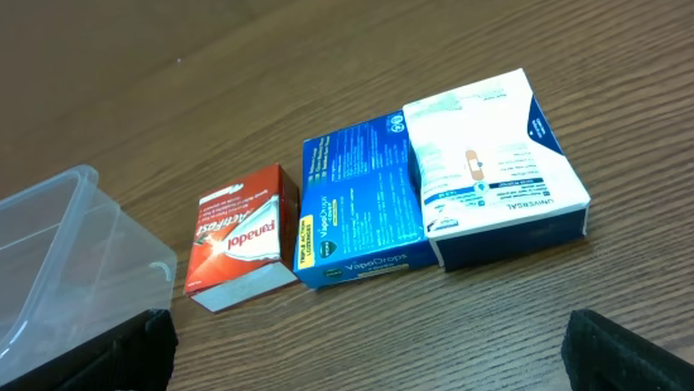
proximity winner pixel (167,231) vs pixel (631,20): pixel (631,20)
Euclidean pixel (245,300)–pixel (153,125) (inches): 12.4
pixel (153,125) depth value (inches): 19.7
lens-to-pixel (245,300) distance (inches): 11.1
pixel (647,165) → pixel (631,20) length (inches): 5.5
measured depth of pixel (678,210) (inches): 7.9
